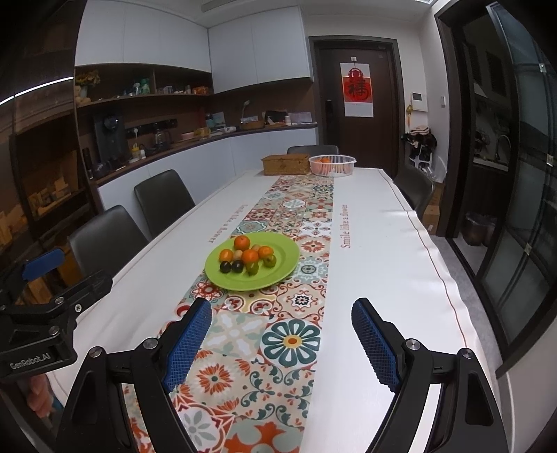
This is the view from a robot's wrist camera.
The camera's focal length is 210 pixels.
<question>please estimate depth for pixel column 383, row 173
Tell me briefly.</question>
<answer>106.3 centimetres or so.</answer>
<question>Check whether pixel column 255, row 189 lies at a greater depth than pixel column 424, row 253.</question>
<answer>Yes.</answer>
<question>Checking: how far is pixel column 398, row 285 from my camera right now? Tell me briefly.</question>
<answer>I'd say 37.7 centimetres.</answer>
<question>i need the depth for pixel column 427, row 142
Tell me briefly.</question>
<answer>Maybe 156.6 centimetres.</answer>
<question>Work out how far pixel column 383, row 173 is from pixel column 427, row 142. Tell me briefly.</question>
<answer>Estimated: 113.1 centimetres.</answer>
